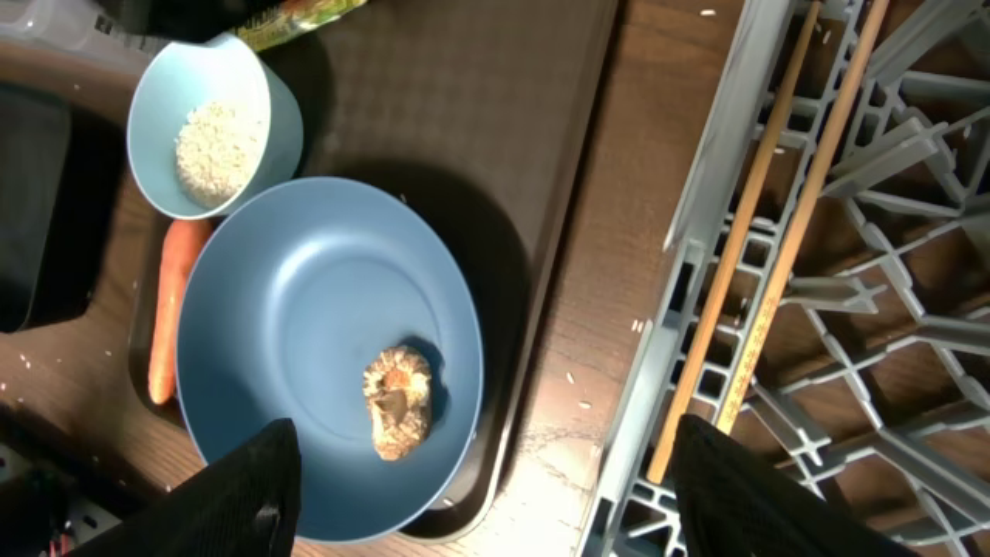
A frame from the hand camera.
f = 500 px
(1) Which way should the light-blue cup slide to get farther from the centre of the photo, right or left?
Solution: left
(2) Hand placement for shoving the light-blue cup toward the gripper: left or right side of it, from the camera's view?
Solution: left
